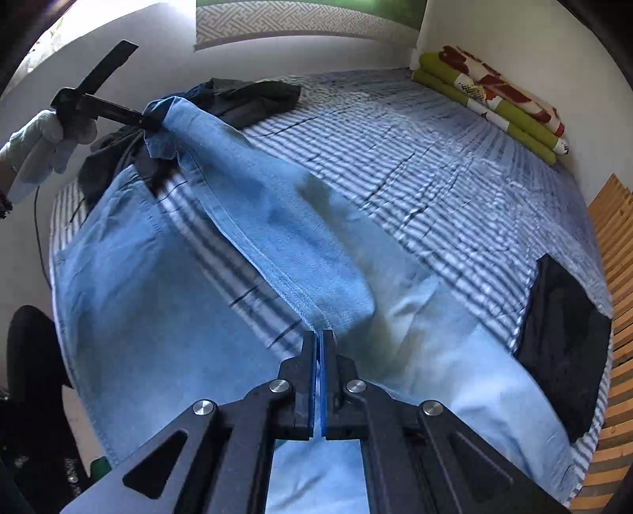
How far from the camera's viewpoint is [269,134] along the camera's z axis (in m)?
0.45

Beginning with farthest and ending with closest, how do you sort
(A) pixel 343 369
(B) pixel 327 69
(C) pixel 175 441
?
1. (B) pixel 327 69
2. (A) pixel 343 369
3. (C) pixel 175 441

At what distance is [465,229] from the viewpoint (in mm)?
336

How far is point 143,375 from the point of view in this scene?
0.20 m

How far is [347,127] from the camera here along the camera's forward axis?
479mm

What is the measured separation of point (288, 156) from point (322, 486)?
470 millimetres

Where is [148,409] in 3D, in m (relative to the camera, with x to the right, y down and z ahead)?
(-0.176, 0.138, 0.181)

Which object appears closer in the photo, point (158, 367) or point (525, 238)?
point (158, 367)

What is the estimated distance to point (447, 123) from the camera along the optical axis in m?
0.62

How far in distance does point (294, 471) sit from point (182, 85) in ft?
3.02

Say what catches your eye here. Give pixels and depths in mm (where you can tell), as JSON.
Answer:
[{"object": "striped bedspread", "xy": [435, 178], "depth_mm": 400}, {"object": "folded black garment", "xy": [561, 336]}]

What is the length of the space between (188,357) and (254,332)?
0.08 metres

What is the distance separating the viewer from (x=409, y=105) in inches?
26.36

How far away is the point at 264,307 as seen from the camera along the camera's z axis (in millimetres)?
253

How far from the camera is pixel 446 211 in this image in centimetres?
35.2

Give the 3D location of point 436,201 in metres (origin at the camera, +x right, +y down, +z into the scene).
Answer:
(0.193, -0.122, 0.362)

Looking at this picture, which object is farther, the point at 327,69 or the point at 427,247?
the point at 327,69

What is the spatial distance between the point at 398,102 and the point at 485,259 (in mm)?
669
